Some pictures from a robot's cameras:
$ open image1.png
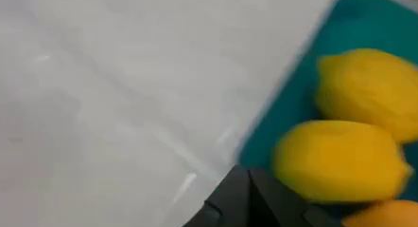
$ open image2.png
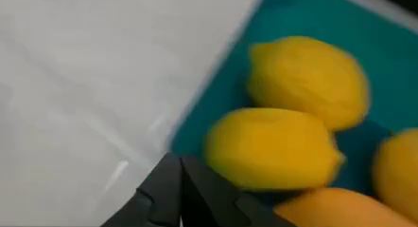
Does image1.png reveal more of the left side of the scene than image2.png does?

Yes

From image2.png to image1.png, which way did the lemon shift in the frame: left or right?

Right

